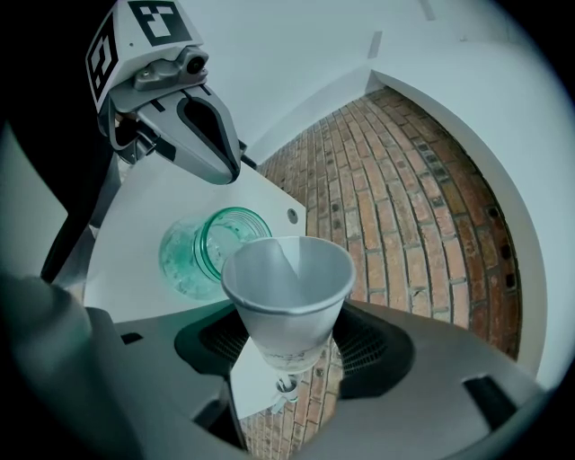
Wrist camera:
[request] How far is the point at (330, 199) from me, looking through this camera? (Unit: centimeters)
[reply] About 58.1 centimeters.
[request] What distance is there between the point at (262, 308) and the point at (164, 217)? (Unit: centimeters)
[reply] About 32.8 centimeters.
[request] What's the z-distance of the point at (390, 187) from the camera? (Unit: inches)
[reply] About 16.3 inches.
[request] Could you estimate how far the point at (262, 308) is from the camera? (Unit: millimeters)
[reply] About 48 millimeters.
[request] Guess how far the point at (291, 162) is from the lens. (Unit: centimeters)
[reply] About 95.2 centimeters.
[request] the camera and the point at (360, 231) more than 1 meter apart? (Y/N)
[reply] N.
